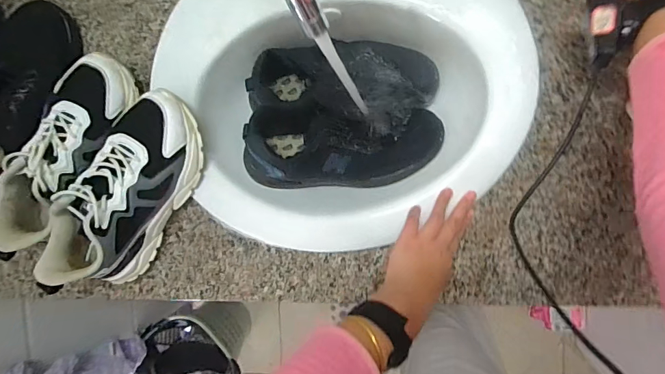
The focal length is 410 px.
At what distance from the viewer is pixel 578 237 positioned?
0.523m

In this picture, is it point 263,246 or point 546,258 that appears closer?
point 546,258

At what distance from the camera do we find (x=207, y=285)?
0.626 metres

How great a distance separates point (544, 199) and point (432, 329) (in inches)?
12.88

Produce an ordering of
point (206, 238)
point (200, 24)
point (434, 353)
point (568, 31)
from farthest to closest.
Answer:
point (434, 353) > point (206, 238) > point (200, 24) > point (568, 31)

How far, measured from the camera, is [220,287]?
621 millimetres

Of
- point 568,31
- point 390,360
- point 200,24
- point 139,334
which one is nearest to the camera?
point 390,360

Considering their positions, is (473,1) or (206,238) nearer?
(473,1)

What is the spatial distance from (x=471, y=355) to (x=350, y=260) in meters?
0.288

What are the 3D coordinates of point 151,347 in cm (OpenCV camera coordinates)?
(-52.6, 46.9, 125.5)

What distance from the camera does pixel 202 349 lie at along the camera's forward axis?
4.353ft

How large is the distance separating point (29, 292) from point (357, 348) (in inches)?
23.61

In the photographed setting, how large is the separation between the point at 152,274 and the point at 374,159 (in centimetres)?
37.1

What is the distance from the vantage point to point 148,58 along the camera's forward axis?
590 mm

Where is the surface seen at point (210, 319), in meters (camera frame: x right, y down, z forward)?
(-0.347, 0.379, 1.217)

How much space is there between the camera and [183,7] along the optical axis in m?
0.551

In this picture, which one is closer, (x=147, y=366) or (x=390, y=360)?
(x=390, y=360)

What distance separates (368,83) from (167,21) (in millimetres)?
290

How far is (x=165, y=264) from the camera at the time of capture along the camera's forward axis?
0.630 meters

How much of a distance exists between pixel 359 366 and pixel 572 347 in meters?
1.261

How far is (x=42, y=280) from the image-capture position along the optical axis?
20.23 inches

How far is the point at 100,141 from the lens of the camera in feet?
1.780

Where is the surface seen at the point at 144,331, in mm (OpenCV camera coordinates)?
(-537, 414, 1234)
